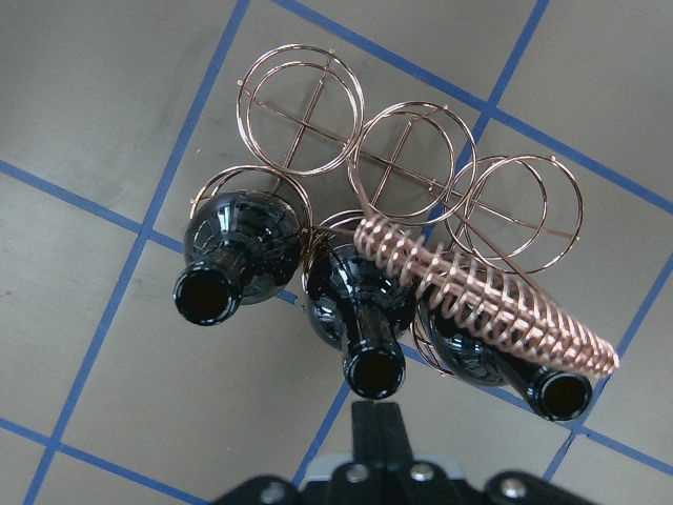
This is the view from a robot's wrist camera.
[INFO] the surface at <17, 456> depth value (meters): 0.485
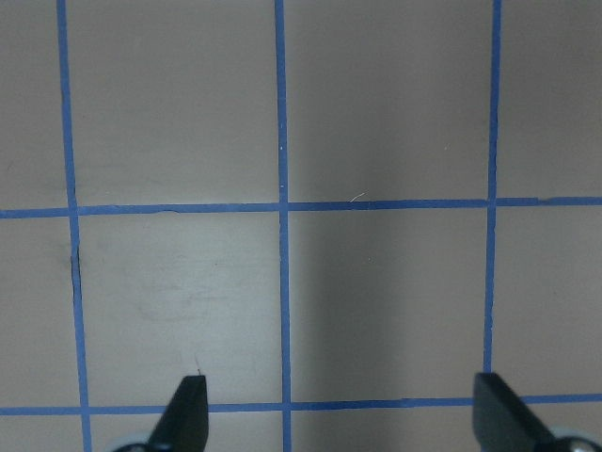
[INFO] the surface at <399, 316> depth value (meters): 0.514
